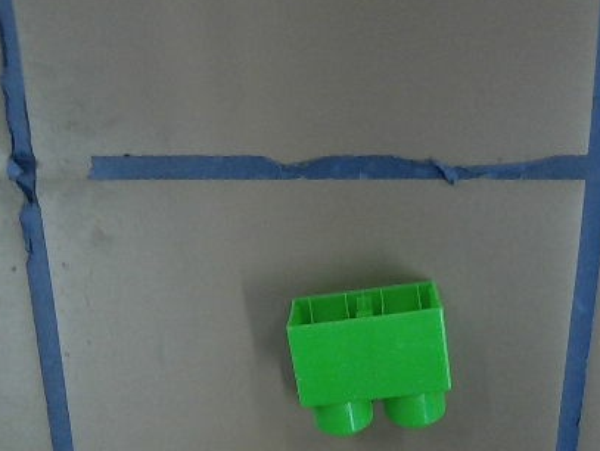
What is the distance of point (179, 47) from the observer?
0.280m

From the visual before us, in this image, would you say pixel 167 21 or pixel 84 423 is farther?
pixel 84 423

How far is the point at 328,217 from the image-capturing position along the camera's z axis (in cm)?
29.3

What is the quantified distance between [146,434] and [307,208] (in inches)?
5.34

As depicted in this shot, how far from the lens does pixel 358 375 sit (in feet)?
0.897

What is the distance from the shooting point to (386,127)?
0.923 ft

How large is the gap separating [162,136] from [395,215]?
10.3cm

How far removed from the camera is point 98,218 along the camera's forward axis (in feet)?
0.986

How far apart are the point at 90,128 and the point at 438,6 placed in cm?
14.9

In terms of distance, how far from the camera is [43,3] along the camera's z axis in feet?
0.916

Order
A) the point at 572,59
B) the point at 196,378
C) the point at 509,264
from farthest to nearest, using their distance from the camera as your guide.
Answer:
the point at 196,378, the point at 509,264, the point at 572,59

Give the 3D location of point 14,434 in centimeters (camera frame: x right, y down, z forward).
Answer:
(-13.8, 10.1, 33.2)

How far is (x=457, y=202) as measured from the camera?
0.941 feet

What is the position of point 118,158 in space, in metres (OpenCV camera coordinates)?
(-0.076, -0.028, 0.293)

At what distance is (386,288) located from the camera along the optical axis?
29.5 centimetres

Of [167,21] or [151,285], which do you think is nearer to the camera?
[167,21]

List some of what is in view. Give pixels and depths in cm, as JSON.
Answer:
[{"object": "green brick", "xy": [367, 364], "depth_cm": 27.2}]

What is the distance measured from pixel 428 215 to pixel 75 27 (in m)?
0.161
